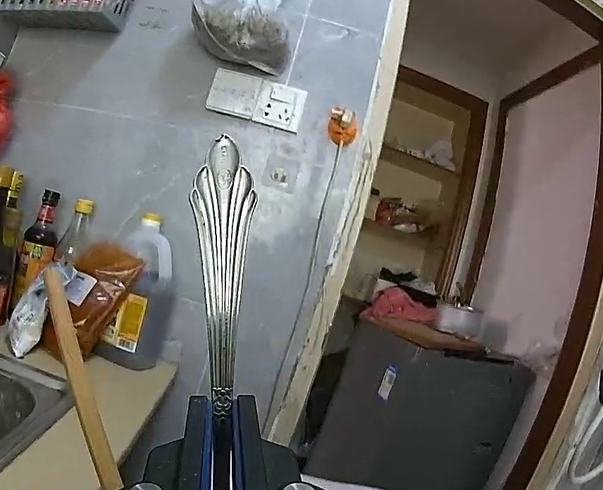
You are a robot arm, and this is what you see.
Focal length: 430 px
doorway pixel - x=482, y=245
the surface at x=542, y=78 distance from lens - 1.63 meters.
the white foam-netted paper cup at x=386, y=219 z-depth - Not visible.
